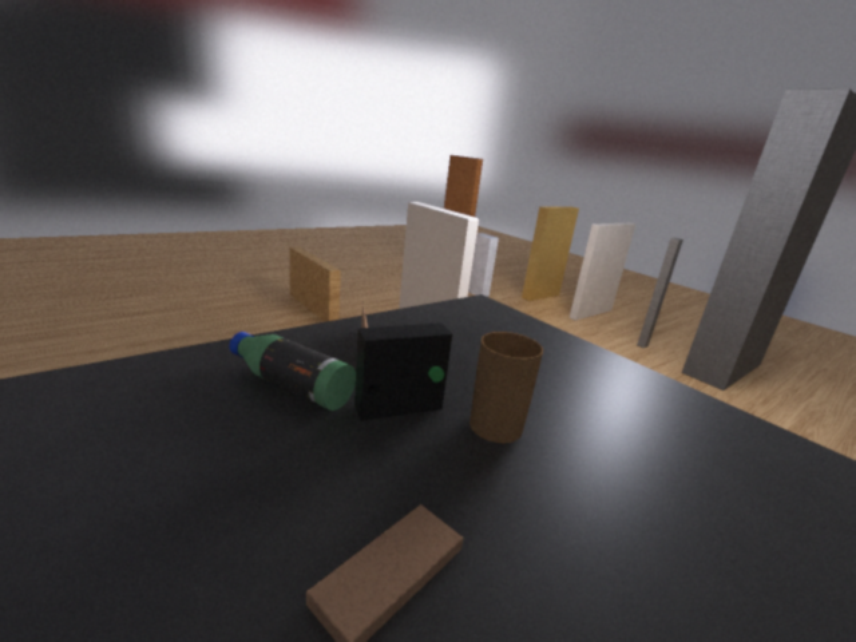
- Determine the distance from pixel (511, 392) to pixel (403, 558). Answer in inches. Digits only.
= 7.5
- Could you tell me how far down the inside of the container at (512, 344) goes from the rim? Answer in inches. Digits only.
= 3.8
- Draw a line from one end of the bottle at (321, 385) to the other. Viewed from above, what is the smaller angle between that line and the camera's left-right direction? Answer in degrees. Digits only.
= 30
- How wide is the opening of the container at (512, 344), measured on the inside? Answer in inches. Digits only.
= 2.4
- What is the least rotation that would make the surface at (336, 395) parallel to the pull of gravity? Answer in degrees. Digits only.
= 0
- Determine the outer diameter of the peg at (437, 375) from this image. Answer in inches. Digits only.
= 0.6
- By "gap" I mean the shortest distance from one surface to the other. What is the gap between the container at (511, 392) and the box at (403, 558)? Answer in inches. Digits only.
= 5.1
